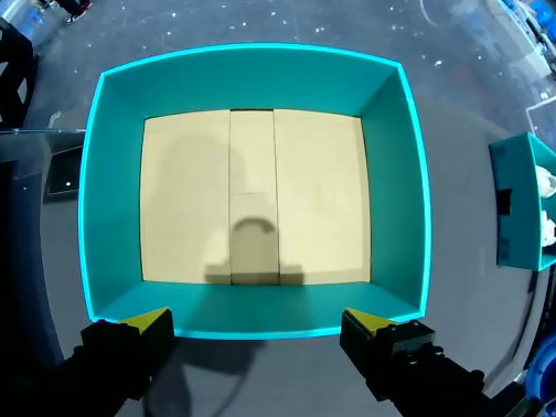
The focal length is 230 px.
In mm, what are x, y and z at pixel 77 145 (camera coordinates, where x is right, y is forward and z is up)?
(-376, 311, 132)

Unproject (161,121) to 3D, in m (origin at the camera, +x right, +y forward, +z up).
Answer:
(-0.184, 0.325, 0.143)

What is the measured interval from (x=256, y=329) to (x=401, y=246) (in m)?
0.195

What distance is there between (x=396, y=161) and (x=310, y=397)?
1.355 ft

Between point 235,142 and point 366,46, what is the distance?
34.9 centimetres

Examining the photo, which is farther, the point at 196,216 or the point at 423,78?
the point at 423,78

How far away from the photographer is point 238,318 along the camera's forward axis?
0.214 m

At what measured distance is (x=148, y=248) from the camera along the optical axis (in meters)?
0.313

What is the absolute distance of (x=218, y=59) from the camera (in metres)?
0.219

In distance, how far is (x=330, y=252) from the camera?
33.3 cm

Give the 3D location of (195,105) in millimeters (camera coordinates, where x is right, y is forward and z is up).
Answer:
(-120, 310, 157)

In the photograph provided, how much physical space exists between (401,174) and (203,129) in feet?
0.927

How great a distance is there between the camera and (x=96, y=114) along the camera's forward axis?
195 millimetres

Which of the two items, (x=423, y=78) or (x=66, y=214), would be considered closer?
(x=66, y=214)

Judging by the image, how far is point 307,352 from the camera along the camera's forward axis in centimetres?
32.4

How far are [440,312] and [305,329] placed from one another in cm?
35.5

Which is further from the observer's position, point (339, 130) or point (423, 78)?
point (423, 78)

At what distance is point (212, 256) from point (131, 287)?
13.1cm

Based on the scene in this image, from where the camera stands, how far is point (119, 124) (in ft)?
0.820

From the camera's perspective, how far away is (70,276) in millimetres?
297

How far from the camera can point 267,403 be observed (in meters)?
0.311
